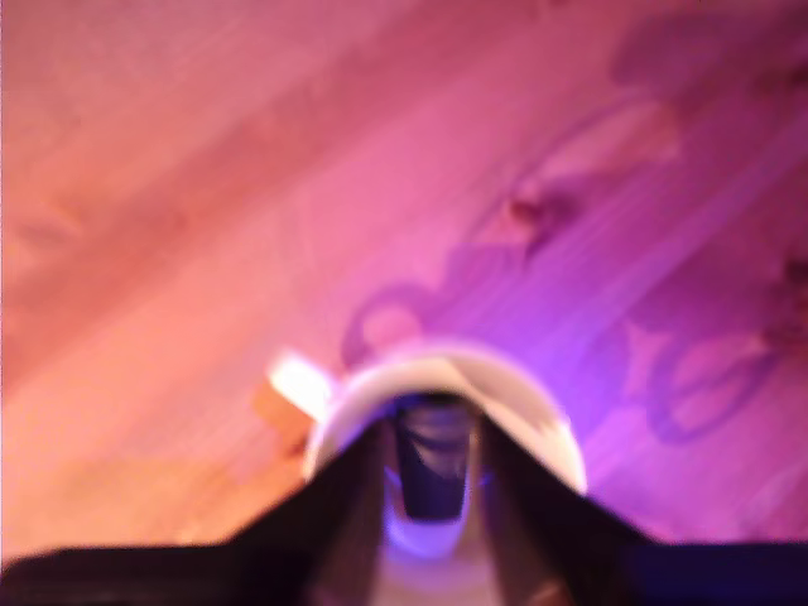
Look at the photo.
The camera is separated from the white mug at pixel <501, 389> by 186 mm.
